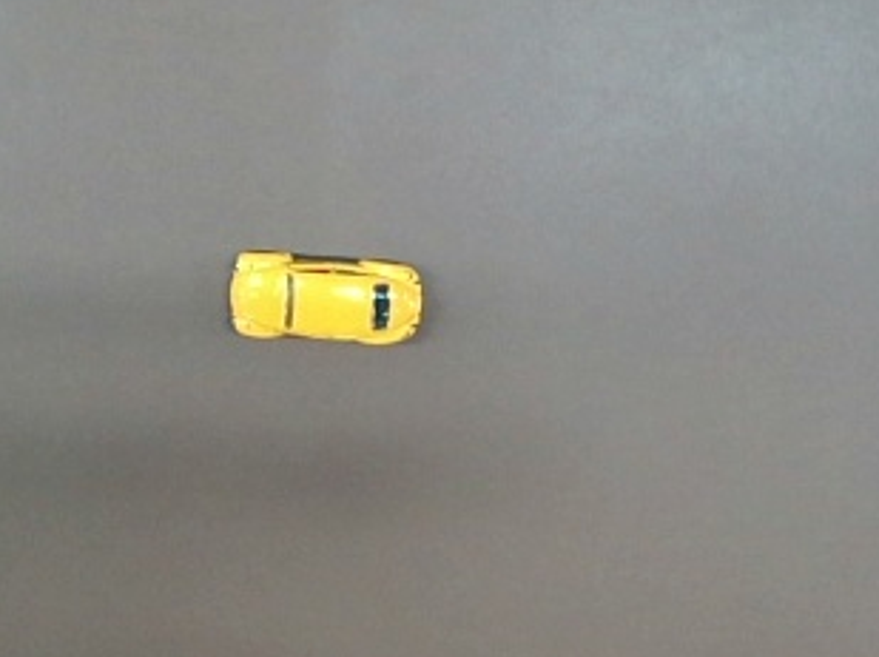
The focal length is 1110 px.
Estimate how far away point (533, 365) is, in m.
0.629
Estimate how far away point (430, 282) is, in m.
0.623
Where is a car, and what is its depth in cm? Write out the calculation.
Location: (325, 300)
Edge pixels: (228, 293), (421, 304)
Apparent size = √((421 - 228)² + (304 - 293)²) = 193 px
Real size ≈ 10.4 cm
Depth = focal length · real size / apparent size = 1110 · 10.4 / 193 = 59.8 cm
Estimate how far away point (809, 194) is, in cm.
61.1
